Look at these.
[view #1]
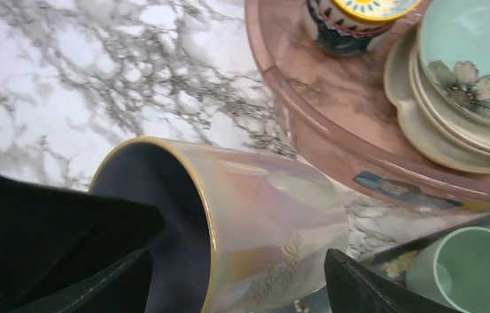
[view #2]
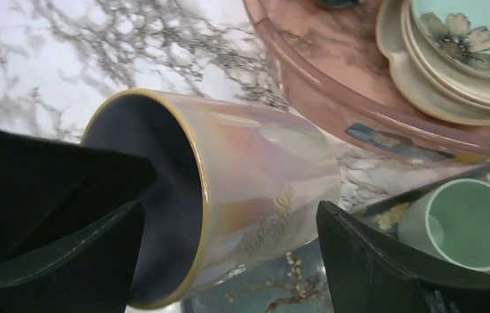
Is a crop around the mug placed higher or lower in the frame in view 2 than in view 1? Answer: higher
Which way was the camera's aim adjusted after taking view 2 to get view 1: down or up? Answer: up
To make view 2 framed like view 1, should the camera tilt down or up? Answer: up
